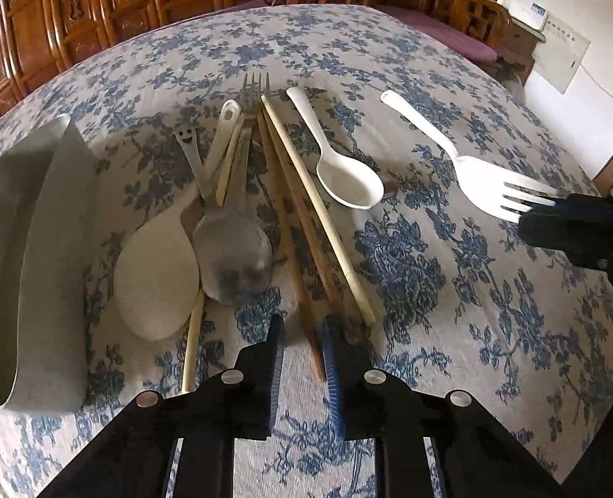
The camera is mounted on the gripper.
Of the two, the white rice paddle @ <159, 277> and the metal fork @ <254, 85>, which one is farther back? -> the metal fork
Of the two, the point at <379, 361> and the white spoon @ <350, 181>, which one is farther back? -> the white spoon @ <350, 181>
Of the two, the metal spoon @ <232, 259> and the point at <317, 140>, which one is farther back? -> the point at <317, 140>
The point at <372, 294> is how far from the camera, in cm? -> about 14.1 cm
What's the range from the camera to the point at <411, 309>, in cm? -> about 13.7 cm
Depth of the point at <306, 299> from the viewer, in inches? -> about 5.4 in
